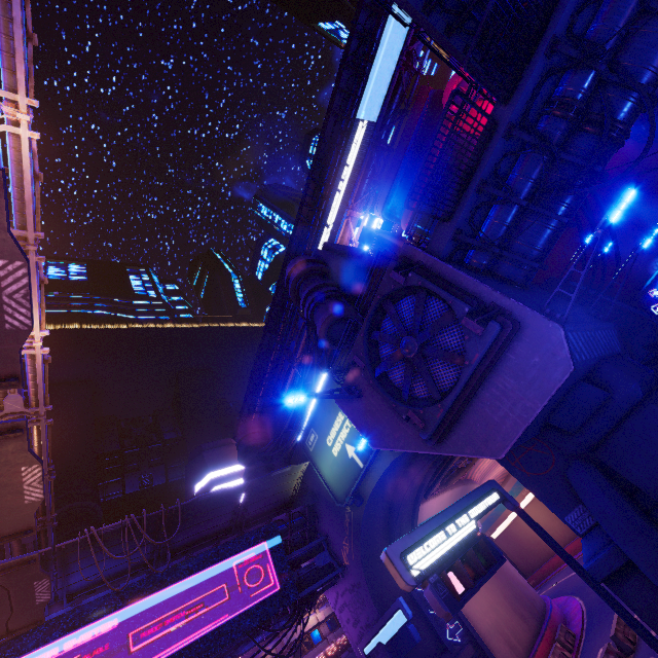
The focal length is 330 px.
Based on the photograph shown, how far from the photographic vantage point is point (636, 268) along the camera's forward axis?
2206 cm

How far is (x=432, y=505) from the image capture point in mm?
25484

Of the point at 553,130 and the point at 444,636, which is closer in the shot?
the point at 553,130

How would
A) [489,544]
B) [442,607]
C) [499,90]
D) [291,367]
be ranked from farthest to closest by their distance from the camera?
[291,367] → [499,90] → [489,544] → [442,607]

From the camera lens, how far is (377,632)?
16.8 m

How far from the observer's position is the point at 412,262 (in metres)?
11.1

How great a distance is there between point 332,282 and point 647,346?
14698 mm

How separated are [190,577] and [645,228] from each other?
34.8 meters

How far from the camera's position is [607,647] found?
1572cm

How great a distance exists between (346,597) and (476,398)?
66.4 feet

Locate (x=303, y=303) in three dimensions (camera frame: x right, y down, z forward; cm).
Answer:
(-155, -155, 2023)

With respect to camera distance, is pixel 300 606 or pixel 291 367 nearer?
pixel 300 606

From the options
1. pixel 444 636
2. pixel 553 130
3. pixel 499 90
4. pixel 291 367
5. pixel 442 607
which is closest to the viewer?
pixel 442 607

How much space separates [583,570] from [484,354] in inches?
258

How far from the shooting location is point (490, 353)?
27.7 ft

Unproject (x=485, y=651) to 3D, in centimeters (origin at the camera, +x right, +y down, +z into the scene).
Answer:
(927, 1906, 1945)

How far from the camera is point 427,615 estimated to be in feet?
65.8

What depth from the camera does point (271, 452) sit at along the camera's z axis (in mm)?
26594

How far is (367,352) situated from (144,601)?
16924mm

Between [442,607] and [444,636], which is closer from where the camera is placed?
[442,607]

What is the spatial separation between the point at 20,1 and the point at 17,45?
1.23m

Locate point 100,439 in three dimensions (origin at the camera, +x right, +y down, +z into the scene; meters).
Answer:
(-48.41, 23.39, 69.62)

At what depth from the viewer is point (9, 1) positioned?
10.7 meters
